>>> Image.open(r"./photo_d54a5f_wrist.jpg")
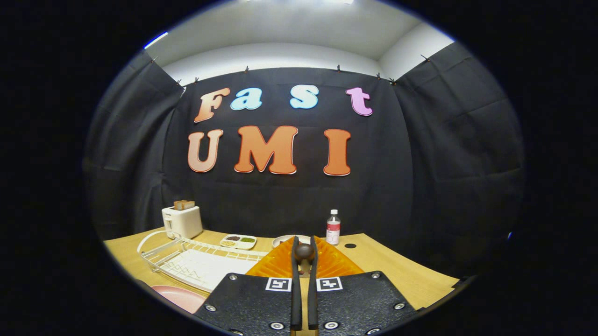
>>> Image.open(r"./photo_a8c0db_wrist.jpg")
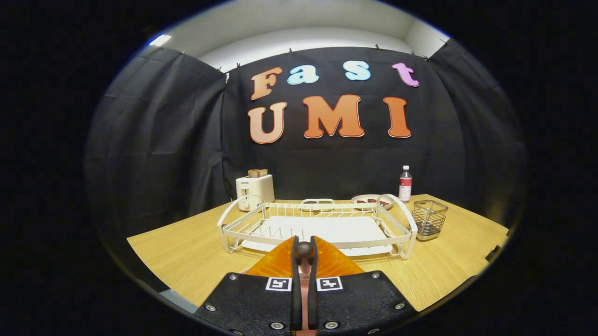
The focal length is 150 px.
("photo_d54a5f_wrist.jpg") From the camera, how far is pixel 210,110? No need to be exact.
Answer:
Pixel 210,110 sits about 831 millimeters away.
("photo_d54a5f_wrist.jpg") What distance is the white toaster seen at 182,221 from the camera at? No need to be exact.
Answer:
It's 458 millimeters away.
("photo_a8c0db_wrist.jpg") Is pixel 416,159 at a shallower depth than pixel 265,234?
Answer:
no
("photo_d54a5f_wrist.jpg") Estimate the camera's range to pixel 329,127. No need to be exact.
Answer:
840 millimeters.
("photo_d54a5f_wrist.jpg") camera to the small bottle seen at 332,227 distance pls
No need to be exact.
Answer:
584 millimeters.
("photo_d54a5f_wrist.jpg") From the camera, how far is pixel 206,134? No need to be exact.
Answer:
Approximately 811 millimeters.
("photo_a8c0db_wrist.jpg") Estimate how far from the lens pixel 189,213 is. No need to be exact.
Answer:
748 millimeters or so.
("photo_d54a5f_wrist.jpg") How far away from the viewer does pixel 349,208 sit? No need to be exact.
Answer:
I'd estimate 795 millimeters.
